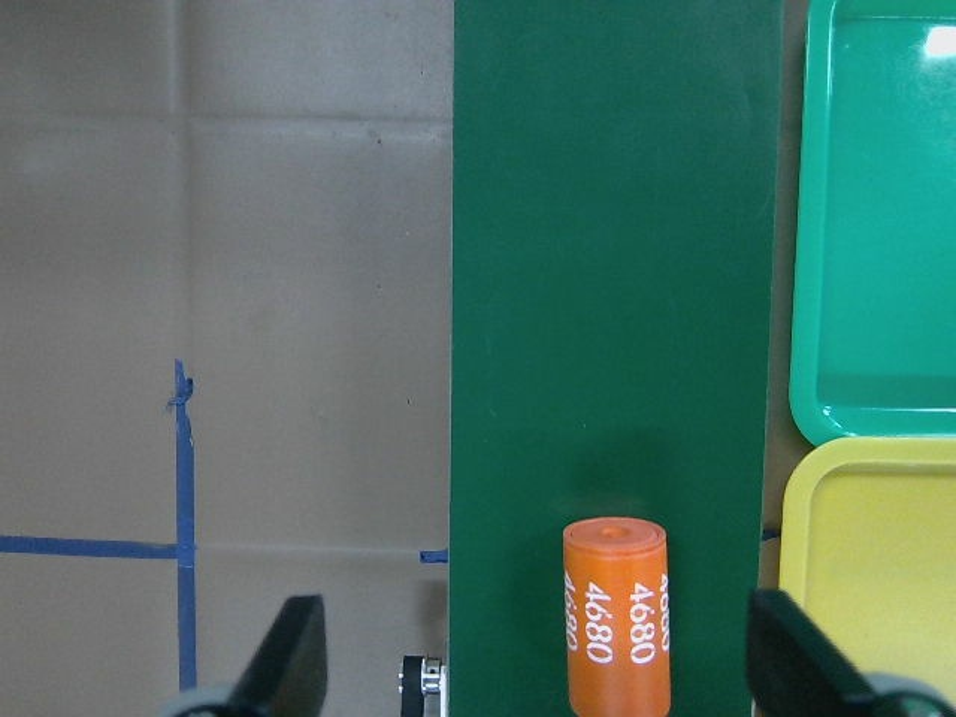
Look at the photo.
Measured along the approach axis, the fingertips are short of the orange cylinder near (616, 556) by 12.2 cm.
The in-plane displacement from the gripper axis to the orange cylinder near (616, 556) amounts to 4.3 cm right and 3.4 cm down.
